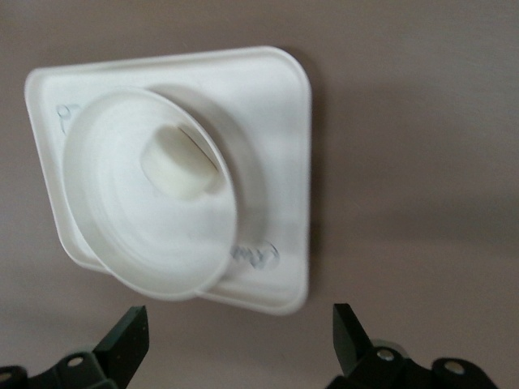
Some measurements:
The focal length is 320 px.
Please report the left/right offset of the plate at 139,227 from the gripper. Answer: left: 4.7 in
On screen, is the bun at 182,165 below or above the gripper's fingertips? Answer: above
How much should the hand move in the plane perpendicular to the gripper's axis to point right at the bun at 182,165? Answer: left: 2.3 in, up: 2.9 in
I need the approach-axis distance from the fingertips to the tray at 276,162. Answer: 3.9 in
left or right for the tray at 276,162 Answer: right
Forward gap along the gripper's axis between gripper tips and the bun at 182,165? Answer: 4.8 in
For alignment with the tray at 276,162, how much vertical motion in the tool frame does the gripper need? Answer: up: 3.0 in
